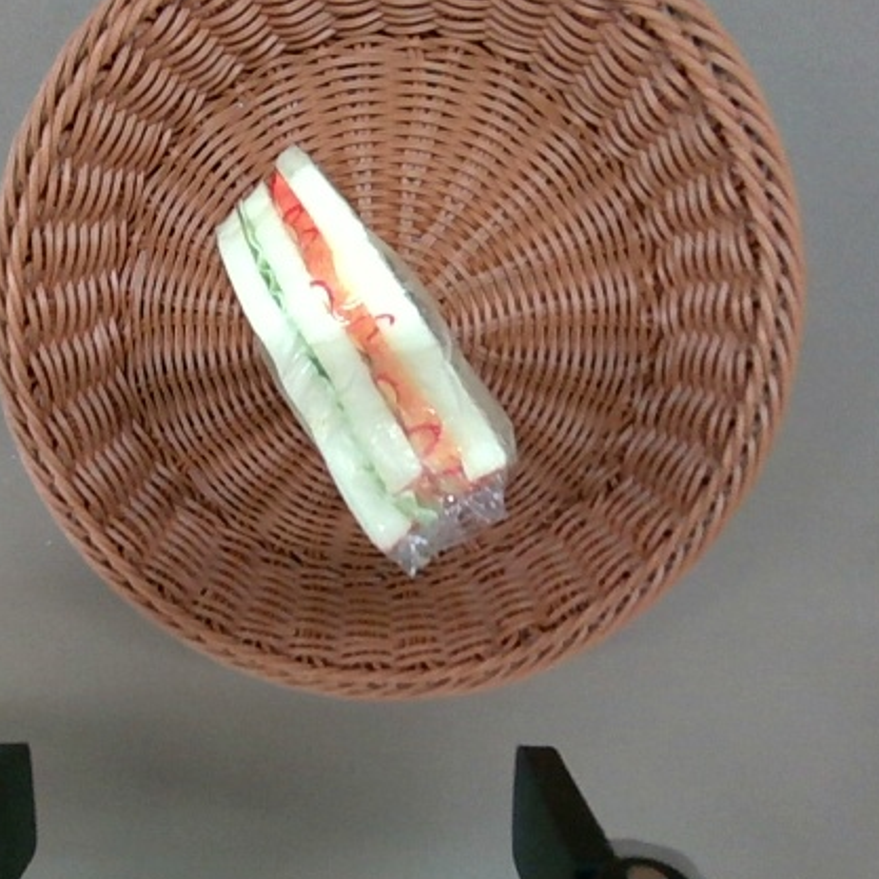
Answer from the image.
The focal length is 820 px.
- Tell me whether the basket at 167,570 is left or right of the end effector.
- Left
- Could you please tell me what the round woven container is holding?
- A sandwich in clear plastic is lying in the round woven container.
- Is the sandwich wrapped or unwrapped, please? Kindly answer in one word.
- Wrapped
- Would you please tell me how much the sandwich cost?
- I'm sorry, but I can't tell the sandwich's price from this photo.
